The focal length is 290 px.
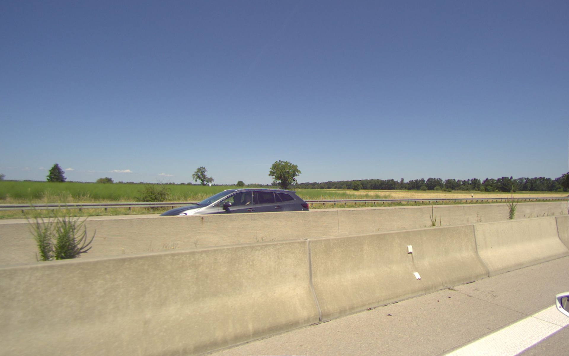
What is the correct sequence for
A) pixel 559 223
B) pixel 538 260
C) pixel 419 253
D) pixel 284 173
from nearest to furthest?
pixel 419 253 → pixel 538 260 → pixel 559 223 → pixel 284 173

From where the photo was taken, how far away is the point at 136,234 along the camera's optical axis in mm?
4447

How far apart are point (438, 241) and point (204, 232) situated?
3.84 m

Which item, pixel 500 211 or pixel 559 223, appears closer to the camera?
pixel 559 223

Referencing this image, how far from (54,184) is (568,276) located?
124ft

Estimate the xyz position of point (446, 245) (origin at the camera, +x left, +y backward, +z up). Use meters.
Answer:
(-2.61, -4.77, -1.03)

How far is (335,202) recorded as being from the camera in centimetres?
991

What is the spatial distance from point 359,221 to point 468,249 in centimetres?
228

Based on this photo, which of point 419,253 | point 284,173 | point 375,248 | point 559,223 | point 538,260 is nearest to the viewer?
point 375,248

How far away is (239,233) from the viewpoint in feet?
17.3

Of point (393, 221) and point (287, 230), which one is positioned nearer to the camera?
point (287, 230)

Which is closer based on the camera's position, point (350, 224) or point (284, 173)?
point (350, 224)

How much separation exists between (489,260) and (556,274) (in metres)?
1.04

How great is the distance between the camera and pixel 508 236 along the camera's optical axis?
19.1 feet

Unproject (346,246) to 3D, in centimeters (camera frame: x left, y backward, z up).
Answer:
(-75, -365, -80)

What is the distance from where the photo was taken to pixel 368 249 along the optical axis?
3.85 meters

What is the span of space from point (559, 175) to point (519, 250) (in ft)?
317

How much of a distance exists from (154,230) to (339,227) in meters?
3.73

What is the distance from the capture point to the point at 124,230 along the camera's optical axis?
14.3 feet

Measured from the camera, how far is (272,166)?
2707 inches

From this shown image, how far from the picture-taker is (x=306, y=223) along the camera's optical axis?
19.7 ft

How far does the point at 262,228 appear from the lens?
5482mm

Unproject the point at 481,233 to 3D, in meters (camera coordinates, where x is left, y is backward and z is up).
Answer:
(-3.55, -5.32, -0.93)
